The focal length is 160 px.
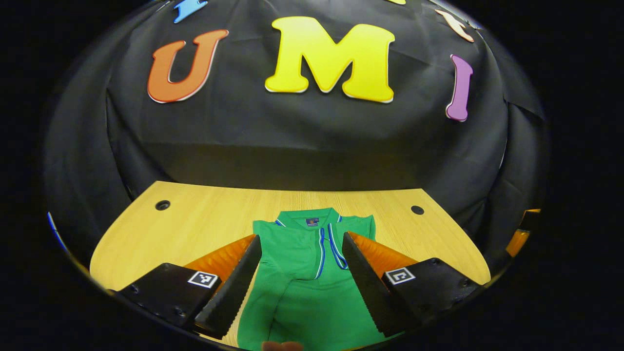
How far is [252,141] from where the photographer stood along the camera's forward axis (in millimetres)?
334

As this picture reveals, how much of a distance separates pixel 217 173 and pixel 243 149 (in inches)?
4.38

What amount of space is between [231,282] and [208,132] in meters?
0.378

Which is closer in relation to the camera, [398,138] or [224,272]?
[224,272]

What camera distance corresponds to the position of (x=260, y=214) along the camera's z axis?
0.390m

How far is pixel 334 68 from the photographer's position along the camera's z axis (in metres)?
0.254

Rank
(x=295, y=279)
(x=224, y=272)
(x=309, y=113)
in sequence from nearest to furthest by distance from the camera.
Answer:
1. (x=224, y=272)
2. (x=295, y=279)
3. (x=309, y=113)

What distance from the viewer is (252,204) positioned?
413 mm

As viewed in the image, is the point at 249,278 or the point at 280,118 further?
the point at 280,118

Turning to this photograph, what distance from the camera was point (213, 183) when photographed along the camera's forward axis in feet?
1.244

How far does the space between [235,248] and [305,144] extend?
29.4cm

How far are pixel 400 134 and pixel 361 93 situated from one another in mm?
160

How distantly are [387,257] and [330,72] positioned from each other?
1.196 ft

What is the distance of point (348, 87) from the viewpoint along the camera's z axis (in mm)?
274

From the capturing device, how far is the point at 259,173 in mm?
378

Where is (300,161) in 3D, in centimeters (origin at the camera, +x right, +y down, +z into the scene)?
(-2.7, -4.4, 37.0)

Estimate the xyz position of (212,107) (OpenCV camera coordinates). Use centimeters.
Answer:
(-23.8, -18.8, 27.9)

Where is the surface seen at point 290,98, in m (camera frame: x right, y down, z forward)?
(-0.047, -0.195, 0.296)

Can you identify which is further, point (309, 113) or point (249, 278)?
point (309, 113)

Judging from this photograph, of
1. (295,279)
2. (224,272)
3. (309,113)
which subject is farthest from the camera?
(309,113)

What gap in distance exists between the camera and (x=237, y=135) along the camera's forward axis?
32.2 cm

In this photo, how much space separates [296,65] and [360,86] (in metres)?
0.152

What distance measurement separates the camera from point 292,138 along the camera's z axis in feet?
1.116
